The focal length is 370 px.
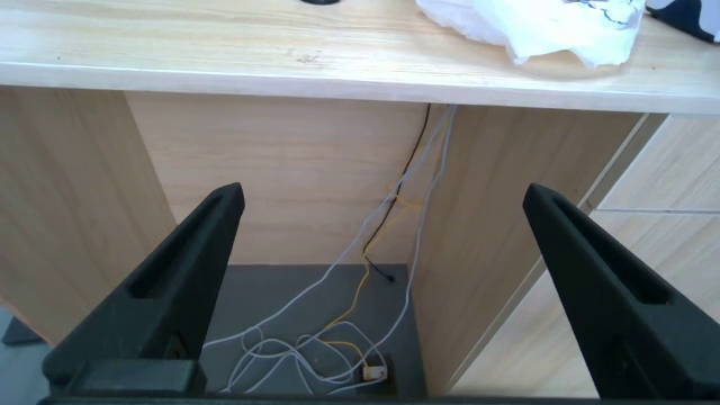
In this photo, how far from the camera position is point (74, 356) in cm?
6.8

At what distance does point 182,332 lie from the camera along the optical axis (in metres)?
0.087

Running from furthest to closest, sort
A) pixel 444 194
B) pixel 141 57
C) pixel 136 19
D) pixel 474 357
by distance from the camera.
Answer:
pixel 444 194 → pixel 474 357 → pixel 136 19 → pixel 141 57

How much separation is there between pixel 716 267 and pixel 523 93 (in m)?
0.448

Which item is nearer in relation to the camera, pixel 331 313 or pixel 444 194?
pixel 444 194

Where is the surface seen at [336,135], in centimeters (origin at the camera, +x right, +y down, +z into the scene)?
(-4.4, -18.3, 87.9)

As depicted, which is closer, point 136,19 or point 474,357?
point 136,19

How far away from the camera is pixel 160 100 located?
0.790m

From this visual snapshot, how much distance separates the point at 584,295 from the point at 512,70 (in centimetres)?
29.6

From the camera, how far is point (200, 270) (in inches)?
3.79

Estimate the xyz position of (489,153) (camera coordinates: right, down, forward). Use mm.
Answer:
(244, -107, 667)

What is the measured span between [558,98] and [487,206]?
1.191 feet

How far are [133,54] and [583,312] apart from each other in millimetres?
369

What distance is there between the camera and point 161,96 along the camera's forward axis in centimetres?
78.2

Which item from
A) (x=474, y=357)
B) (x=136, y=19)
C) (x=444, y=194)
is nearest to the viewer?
(x=136, y=19)

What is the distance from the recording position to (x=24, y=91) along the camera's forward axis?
529 mm

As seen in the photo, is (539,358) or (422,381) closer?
(539,358)

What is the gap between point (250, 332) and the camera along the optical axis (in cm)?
108.8

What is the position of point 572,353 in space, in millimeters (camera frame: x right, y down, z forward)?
(429, 278, 725)

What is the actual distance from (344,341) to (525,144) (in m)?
0.778

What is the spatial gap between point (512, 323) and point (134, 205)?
81.3 centimetres

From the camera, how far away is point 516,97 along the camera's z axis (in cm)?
33.0

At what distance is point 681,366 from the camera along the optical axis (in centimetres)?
6.8
